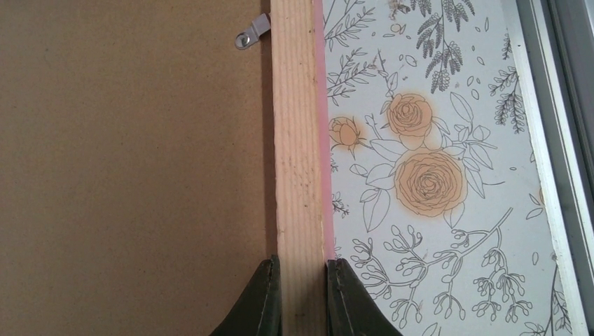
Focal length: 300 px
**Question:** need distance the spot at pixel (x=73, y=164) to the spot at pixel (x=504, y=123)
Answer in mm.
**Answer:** ~224 millimeters

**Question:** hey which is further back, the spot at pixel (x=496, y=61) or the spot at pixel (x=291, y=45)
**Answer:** The spot at pixel (x=496, y=61), by depth.

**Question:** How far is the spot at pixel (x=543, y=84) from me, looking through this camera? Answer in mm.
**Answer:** The spot at pixel (x=543, y=84) sits about 175 millimeters away.

